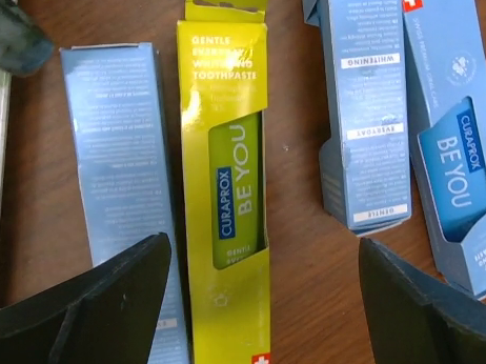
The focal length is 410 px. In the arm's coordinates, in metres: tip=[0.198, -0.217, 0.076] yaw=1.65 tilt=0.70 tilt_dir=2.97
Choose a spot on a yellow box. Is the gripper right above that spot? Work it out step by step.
Yellow box: at (263, 258)
Where the gripper would land: (249, 217)
Error right in the image ~ 0.007 m
Error up in the image ~ -0.018 m
Image right, in the arm's axes = (cos(yaw), sin(yaw)) = (cos(1.65), sin(1.65)) = (-0.079, 0.997)
Image up, in the arm's axes = (-sin(yaw), cos(yaw)) = (-0.997, -0.079)
Move = error right * image right + error up * image up = 0.007 * (-0.079, 0.997) + (-0.018) * (-0.997, -0.079) = (0.017, 0.008) m
Goal = tip + move = (0.198, -0.217) + (0.017, 0.008) = (0.215, -0.209) m
Length of the move = sqrt(0.017**2 + 0.008**2) = 0.019 m
Lined up (within 0.02 m)? 0.019 < 0.02, so yes
